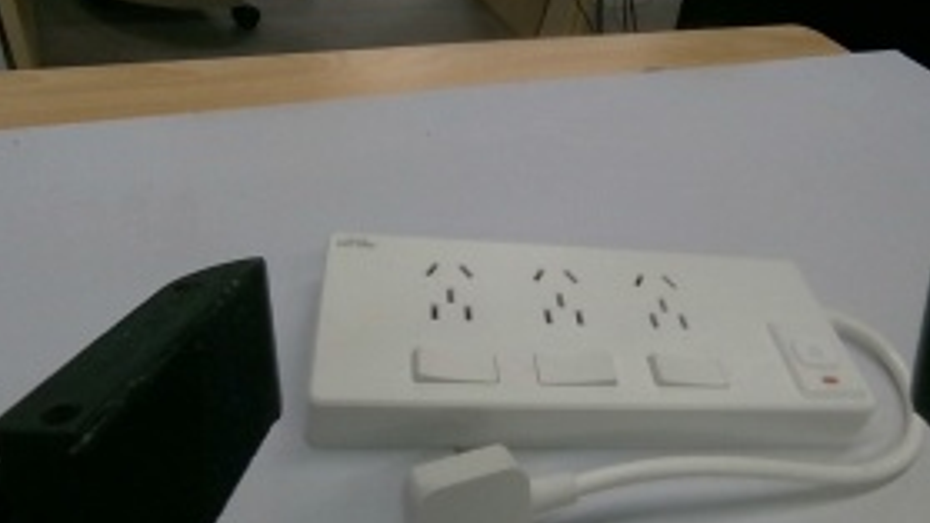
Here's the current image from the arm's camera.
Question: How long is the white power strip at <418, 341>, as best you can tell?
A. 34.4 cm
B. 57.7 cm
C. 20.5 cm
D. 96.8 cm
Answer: C

